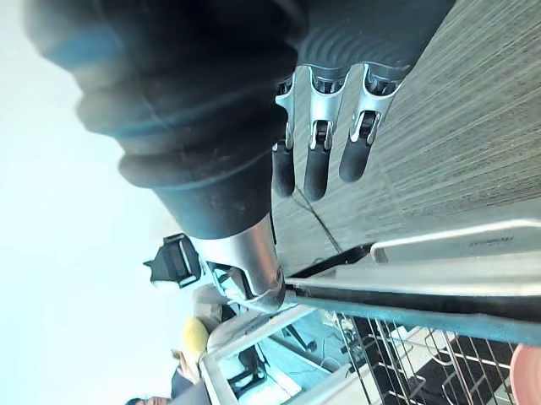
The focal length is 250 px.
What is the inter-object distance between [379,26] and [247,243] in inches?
3.63

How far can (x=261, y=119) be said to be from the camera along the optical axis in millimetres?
70

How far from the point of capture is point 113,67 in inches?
2.05

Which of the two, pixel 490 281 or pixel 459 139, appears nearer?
pixel 490 281

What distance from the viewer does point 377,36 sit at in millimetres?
77

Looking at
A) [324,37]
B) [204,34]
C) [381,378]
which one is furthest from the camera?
[381,378]

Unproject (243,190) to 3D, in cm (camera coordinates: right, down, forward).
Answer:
(-0.6, -0.7, 8.0)

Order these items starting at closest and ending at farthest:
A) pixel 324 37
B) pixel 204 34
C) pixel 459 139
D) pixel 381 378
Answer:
pixel 204 34, pixel 324 37, pixel 381 378, pixel 459 139

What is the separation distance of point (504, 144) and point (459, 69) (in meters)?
0.210

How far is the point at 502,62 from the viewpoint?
0.543 meters

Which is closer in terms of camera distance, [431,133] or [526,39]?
[526,39]

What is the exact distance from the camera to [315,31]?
0.072 meters

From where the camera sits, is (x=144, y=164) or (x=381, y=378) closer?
(x=144, y=164)

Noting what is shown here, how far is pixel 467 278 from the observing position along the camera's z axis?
72 millimetres

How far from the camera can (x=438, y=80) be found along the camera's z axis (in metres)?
0.659

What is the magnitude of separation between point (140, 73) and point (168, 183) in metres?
0.027

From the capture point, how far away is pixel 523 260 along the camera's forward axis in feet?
0.211

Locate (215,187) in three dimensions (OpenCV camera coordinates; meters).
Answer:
(-0.014, -0.007, 0.075)

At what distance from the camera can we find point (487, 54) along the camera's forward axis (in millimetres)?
561

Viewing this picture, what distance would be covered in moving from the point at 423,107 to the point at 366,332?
0.625m

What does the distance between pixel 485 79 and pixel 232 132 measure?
776mm

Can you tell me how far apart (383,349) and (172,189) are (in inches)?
19.48

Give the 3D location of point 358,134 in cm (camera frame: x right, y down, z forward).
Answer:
(5.9, -5.0, 16.1)
